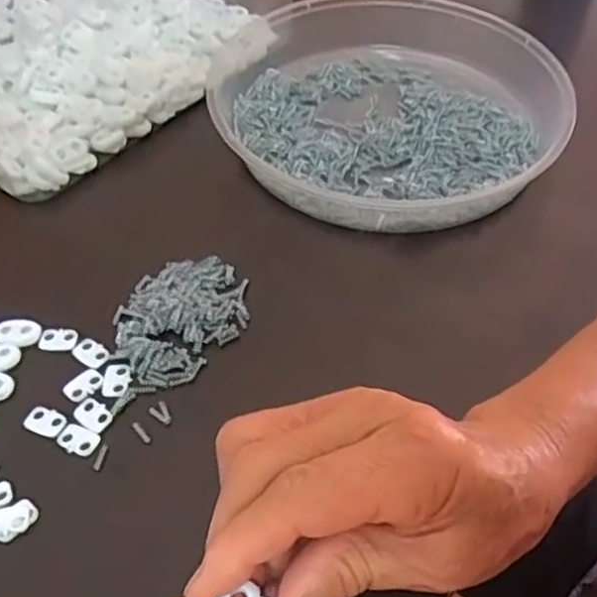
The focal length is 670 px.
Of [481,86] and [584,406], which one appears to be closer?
[584,406]

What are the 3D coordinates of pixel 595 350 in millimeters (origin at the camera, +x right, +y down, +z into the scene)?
(127, 22, 273)

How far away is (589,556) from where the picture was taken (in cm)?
46.3

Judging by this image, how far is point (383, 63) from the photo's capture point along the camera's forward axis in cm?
52.7

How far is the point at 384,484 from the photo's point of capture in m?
0.185

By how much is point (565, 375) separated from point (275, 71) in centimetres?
34.2

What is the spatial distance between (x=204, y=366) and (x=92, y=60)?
26.0cm

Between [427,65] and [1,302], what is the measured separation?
0.346 meters

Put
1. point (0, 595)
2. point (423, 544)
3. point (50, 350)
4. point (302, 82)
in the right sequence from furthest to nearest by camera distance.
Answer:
point (302, 82)
point (50, 350)
point (0, 595)
point (423, 544)

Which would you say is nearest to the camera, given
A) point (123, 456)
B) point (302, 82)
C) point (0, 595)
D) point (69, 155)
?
point (0, 595)

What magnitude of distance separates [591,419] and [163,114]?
0.358 m

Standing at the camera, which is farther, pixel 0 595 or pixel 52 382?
pixel 52 382

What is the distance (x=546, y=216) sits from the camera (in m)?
0.434

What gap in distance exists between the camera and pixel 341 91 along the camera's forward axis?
0.506m

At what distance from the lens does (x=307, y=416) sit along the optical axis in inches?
8.59

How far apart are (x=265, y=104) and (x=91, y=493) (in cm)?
29.7

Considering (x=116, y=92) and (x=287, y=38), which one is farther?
(x=287, y=38)

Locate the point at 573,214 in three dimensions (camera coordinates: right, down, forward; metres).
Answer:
(0.191, -0.057, 0.451)

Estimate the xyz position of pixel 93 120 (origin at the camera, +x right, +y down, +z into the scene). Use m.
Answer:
(-0.130, -0.113, 0.464)

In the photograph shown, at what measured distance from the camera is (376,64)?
526 millimetres

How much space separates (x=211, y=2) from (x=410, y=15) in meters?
0.167

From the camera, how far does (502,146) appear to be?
44.6cm

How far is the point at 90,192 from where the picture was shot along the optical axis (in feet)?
1.472
